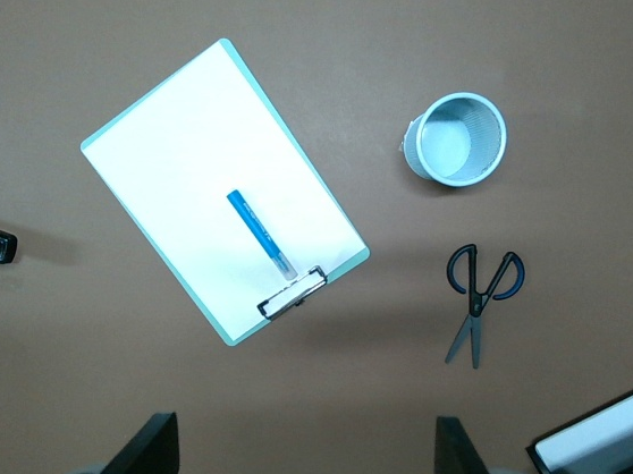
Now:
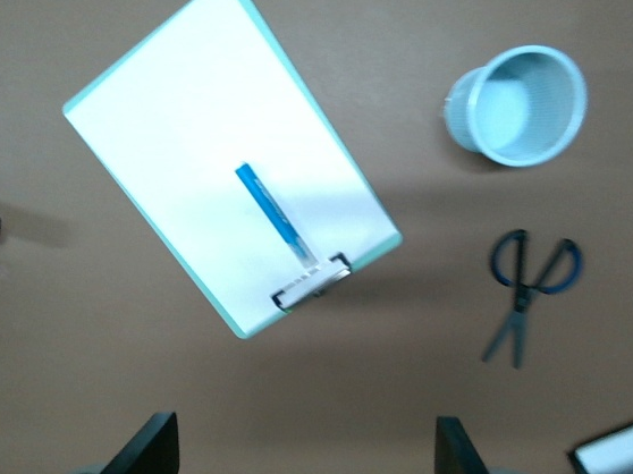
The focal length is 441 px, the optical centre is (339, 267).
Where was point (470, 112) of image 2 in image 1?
[418, 144]
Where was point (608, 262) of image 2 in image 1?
[547, 271]
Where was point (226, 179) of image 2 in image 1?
[218, 204]
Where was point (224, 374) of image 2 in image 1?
[213, 380]
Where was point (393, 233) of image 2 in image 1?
[362, 248]
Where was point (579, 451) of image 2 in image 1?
[538, 445]
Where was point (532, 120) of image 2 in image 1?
[473, 152]
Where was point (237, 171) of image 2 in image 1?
[228, 196]
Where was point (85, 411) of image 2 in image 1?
[83, 419]
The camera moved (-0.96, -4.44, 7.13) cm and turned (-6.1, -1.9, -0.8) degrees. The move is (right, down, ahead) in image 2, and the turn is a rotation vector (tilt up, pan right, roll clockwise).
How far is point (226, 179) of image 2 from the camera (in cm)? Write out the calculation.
Match in image 1: (218, 204)
Lens distortion: small
Without the rotation = (218, 204) rotated by (6.1, 1.9, 0.8) degrees = (232, 154)
Disparity in y = 154 - 179 = -25 px
Pixels from centre = 154 - 267 = -113 px
Depth = (focal length · move down - pixels from centre · move ahead) / disparity = (441 · (-4.44) - (-113) · 7.13) / (-25) = (-1958.04 - (-805.69)) / (-25) = -1152.35 / (-25) = 46.1 cm
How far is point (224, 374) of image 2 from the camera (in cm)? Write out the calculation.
Match in image 1: (213, 380)
Lens distortion: small
Without the rotation = (213, 380) rotated by (6.1, 1.9, 0.8) degrees = (230, 329)
Disparity in y = 329 - 374 = -45 px
Pixels from centre = 329 - 267 = 62 px
Depth = (focal length · move down - pixels from centre · move ahead) / disparity = (441 · (-4.44) - 62 · 7.13) / (-45) = (-1958.04 - 442.06) / (-45) = -2400.1 / (-45) = 53.3 cm
